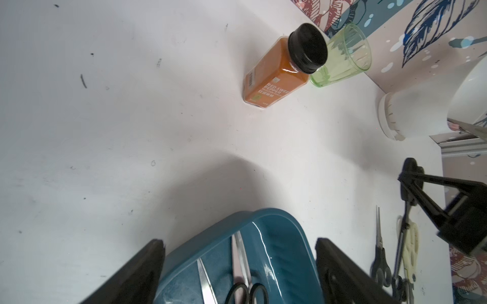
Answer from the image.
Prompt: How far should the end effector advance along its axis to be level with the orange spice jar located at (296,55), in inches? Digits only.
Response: 4.9

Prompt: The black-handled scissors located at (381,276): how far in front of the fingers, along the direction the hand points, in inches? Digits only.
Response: 5.0

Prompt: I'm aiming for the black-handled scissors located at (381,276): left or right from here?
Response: right

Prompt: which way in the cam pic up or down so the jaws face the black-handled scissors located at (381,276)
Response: down

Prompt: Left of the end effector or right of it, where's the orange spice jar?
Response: right

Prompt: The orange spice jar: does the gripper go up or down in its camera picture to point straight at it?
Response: up

